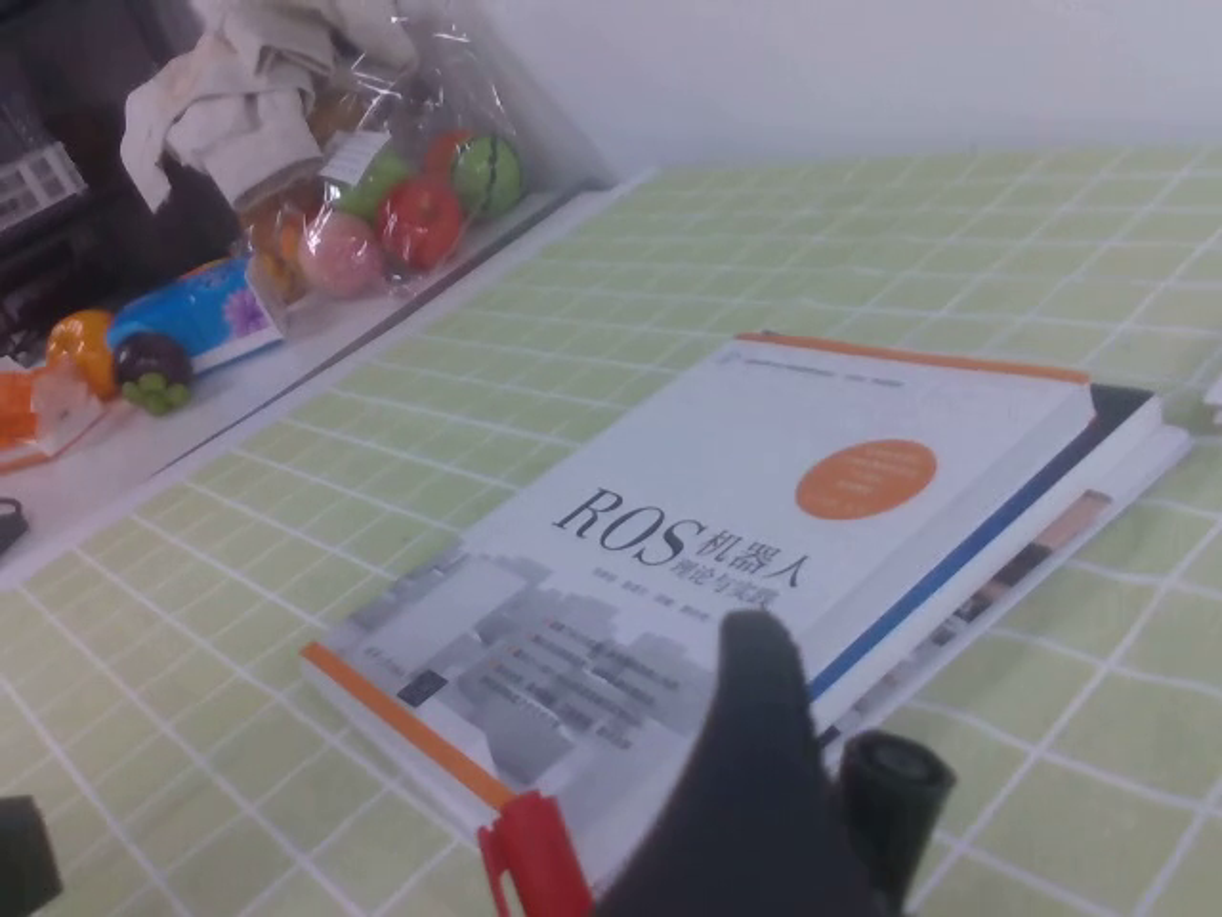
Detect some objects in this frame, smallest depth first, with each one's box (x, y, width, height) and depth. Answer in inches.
1. white book: [304, 334, 790, 552], 15.8 in
2. white book: [819, 386, 348, 325], 16.4 in
3. white book: [821, 422, 370, 336], 16.8 in
4. red toy apple: [378, 176, 88, 95], 40.7 in
5. orange toy fruit: [48, 309, 70, 92], 41.2 in
6. orange toy fruit: [424, 128, 50, 52], 43.1 in
7. beige cloth: [120, 0, 298, 212], 43.3 in
8. clear plastic bag: [239, 13, 288, 291], 43.5 in
9. green toy watermelon: [451, 136, 74, 82], 43.7 in

